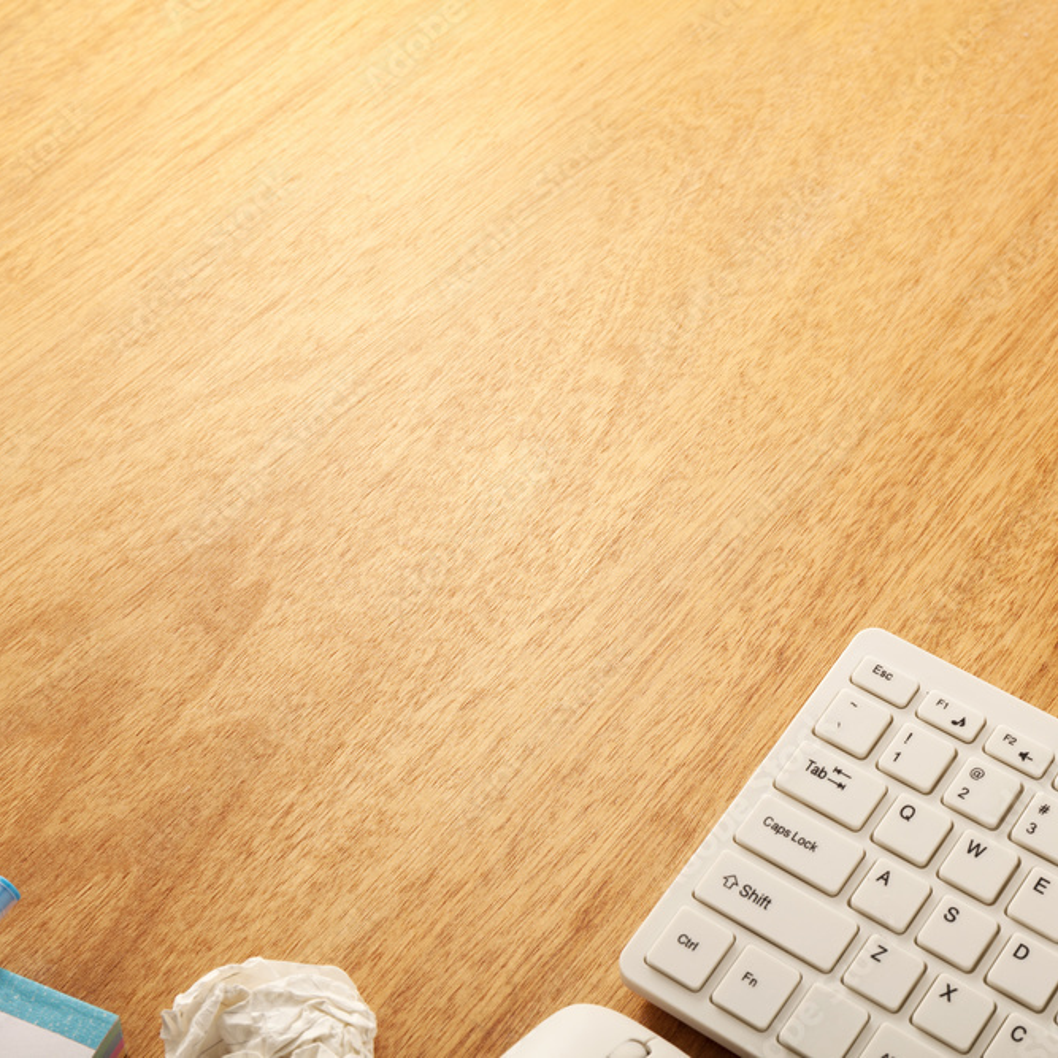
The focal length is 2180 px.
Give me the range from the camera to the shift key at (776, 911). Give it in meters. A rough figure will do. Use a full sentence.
The distance from the camera to the shift key at (776, 911) is 0.52 meters.
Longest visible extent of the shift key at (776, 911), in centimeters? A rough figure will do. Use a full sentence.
At full length, the shift key at (776, 911) measures close to 4 centimeters.
